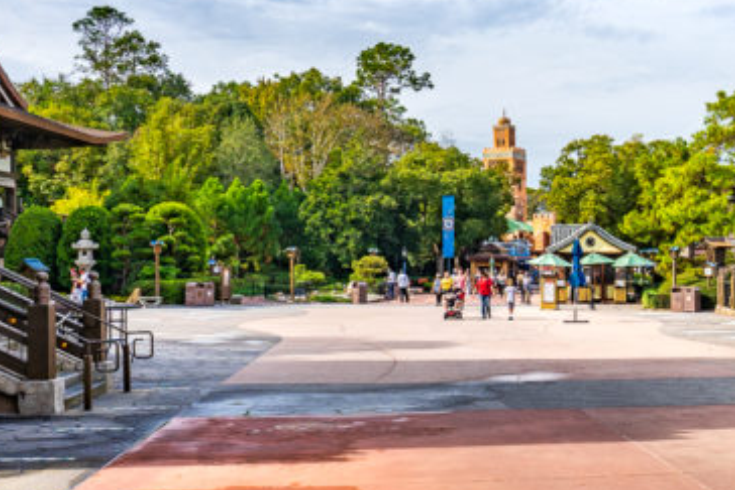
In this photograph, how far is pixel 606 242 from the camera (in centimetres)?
5216

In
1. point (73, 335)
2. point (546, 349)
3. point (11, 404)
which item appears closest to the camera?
point (11, 404)

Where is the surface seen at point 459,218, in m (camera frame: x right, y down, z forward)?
(6.14, -1.71, 61.47)

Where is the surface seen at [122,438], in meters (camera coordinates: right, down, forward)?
(-2.43, 1.98, 9.96)

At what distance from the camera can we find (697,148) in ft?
153

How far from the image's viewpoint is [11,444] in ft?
31.9

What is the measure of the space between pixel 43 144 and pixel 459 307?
18230 mm

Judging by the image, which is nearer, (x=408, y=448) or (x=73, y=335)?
(x=408, y=448)

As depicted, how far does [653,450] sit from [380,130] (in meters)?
64.5

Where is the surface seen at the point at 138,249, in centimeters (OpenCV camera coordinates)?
(-983, 23, 4348)

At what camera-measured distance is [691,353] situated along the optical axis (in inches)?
720

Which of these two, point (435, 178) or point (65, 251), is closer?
point (65, 251)

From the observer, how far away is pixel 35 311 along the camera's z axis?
11.7 metres

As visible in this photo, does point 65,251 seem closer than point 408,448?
No

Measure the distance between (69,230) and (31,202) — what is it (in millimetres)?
16402

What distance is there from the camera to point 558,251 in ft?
162

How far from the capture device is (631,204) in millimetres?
58018

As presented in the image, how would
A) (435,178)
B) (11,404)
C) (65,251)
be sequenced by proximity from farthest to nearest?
(435,178) → (65,251) → (11,404)

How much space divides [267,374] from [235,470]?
7521 millimetres

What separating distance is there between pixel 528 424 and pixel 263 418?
3.07 meters

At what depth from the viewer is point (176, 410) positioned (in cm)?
1190

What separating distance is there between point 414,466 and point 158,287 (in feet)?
113

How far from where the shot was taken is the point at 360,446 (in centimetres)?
914
